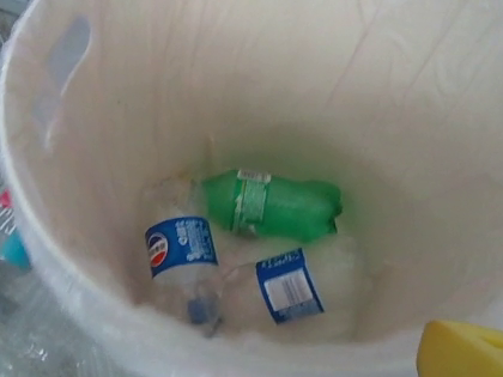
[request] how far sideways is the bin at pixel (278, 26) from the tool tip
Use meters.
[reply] 0.070 meters to the right, approximately.
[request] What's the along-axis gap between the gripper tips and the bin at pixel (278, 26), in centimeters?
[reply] That'd be 28.7 centimeters.
